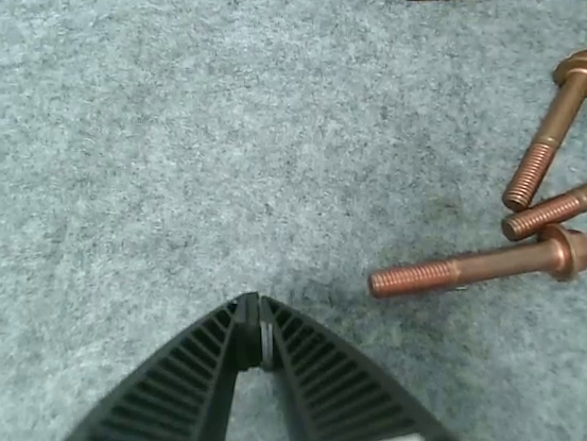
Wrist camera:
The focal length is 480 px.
Can you tell how far the grey tabletop near (141, 130) is from the camera? No need to be exact.
Answer: About 19 cm
Can you tell how far point (22, 368) is from the camera? No need to be exact.
Answer: About 16 cm
Can you tell how far point (569, 380) is from the camera? No need to be exact.
Answer: About 16 cm
Can you tell how far point (83, 318) is from the camera? No need to be exact.
Answer: About 16 cm
Can you tell how far point (28, 125) is from the camera? No need to be exact.
Answer: About 19 cm
